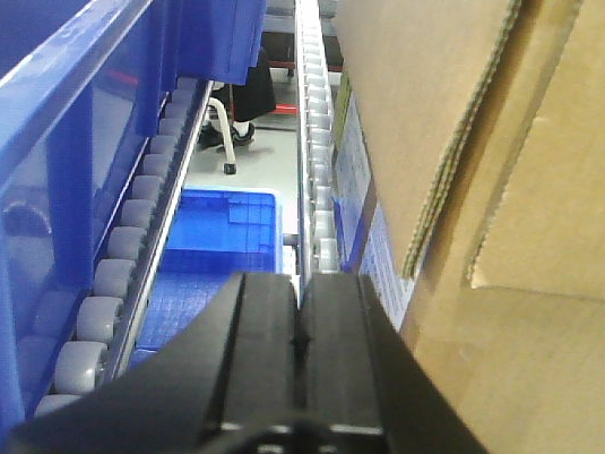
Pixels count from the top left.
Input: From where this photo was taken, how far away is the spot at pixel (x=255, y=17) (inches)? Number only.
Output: 23.4
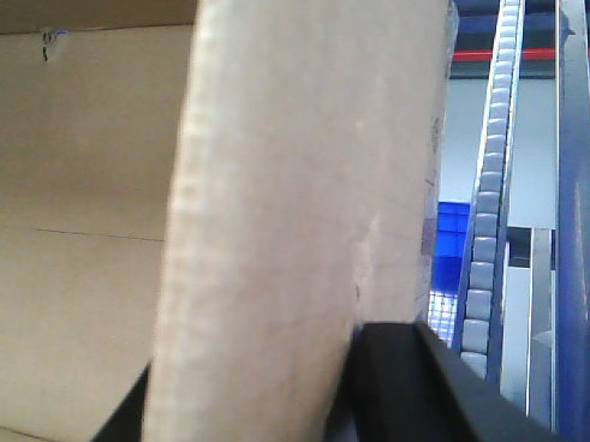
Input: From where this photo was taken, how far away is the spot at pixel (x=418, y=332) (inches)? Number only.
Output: 4.2
